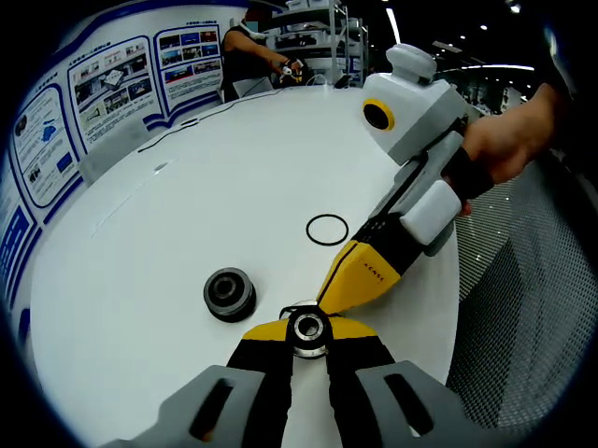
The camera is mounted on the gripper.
Which of the two, the point at (149, 304) or the point at (421, 181), is further from the camera? Answer: The point at (149, 304), by depth.
Which is the far one, the point at (281, 272) or the point at (418, 203)? Answer: The point at (281, 272) is the more distant one.
What's the camera's distance to the point at (372, 121), in centimetres? Answer: Roughly 12.8 centimeters.
